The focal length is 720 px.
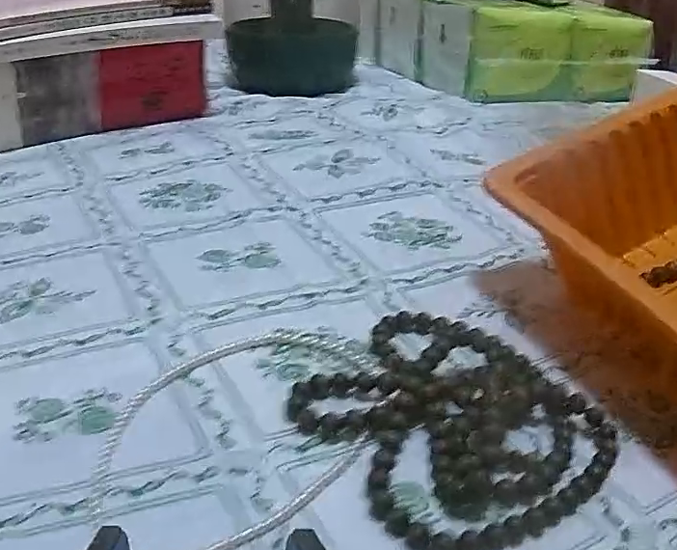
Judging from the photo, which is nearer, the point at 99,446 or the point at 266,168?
the point at 99,446

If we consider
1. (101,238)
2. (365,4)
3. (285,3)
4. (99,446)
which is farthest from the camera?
(365,4)

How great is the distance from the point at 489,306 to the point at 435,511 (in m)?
0.13

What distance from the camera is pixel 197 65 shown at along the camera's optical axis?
1.770 feet

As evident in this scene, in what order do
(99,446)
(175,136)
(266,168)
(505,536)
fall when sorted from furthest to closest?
(175,136)
(266,168)
(99,446)
(505,536)

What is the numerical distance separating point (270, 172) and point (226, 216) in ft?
0.22

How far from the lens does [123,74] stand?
1.678 feet

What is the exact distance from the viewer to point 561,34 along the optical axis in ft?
2.08

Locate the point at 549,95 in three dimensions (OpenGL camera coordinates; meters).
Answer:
(0.204, 0.173, -0.654)

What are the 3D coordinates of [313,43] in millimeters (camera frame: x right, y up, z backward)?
(-16, 200, -601)

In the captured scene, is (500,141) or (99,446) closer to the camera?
(99,446)

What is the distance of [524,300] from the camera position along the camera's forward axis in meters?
0.32

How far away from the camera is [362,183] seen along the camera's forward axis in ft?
1.37

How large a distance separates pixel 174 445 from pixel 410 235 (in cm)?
19.2

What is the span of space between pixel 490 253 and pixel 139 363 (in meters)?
0.19

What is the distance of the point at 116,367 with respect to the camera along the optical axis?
254mm

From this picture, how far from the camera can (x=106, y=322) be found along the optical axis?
0.920 feet

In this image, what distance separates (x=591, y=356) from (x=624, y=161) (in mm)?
109

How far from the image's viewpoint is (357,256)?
1.142ft

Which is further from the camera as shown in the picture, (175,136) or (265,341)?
(175,136)

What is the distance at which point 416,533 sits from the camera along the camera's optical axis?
191mm

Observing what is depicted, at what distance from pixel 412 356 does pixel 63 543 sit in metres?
0.15

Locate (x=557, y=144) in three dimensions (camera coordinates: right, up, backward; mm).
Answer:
(106, 63, -329)
